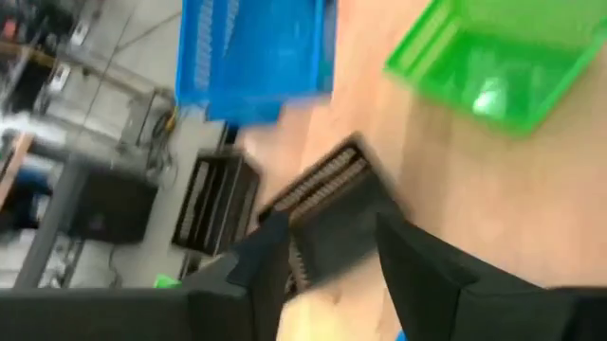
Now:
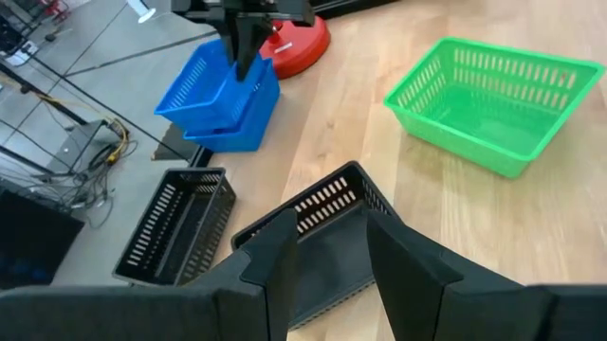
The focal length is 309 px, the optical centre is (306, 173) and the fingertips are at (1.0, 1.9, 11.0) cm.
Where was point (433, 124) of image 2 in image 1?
[438, 88]
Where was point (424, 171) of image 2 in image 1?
[433, 135]
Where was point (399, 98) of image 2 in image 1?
[401, 60]
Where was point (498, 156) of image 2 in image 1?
[502, 121]
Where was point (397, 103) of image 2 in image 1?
[399, 67]
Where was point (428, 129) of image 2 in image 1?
[431, 93]
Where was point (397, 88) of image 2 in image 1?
[398, 49]
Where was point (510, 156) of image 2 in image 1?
[513, 121]
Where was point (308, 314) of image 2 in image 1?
[325, 276]
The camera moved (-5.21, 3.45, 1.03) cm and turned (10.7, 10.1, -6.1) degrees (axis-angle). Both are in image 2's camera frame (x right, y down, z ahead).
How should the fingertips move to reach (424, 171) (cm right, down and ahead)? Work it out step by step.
Match in image 1: (433, 135)
Lens distortion: small
Without the rotation = (433, 135) rotated by (-10.7, -10.1, 6.1) degrees = (373, 204)
Shift in x = 373 - 424 = -51 px
Pixels from centre = 373 - 306 = 67 px
Depth = (focal length * move right - pixels from centre * move ahead) / shift = (309 * (-5.21) - 67 * 1.03) / (-51) = (-1609.89 - 69.01) / (-51) = -1678.9 / (-51) = 32.9 cm
Right of the camera = (x - centre x) * depth / focal length = (424 - 306) * 32.9 / 309 = 12.6 cm
Down from the camera = (y - centre y) * depth / focal length = (171 - 173) * 32.9 / 309 = -0.2 cm
From the fingertips = (right, down, depth) - fingertips = (12.6, -0.2, 32.9) - (1.0, 1.9, 11.0) = (11.6, -2.1, 21.9) cm
Is that point where the fingertips would close? no
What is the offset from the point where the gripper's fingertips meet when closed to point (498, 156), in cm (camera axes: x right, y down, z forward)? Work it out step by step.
Match in image 1: (502, 121)
Lens distortion: small
Without the rotation = (502, 121) rotated by (-10.7, -10.1, 6.1) degrees = (433, 198)
Shift in x = 433 - 498 = -65 px
Pixels from centre = 433 - 306 = 127 px
Depth = (focal length * move right - pixels from centre * move ahead) / shift = (309 * (-5.21) - 127 * 1.03) / (-65) = (-1609.89 - 130.81) / (-65) = -1740.7 / (-65) = 26.8 cm
Right of the camera ~ 16.9 cm
Down from the camera ~ -1.5 cm
From the fingertips = (right, down, depth) - fingertips = (16.9, -1.5, 26.8) - (1.0, 1.9, 11.0) = (15.9, -3.4, 15.8) cm
Is that point where the fingertips would close? no
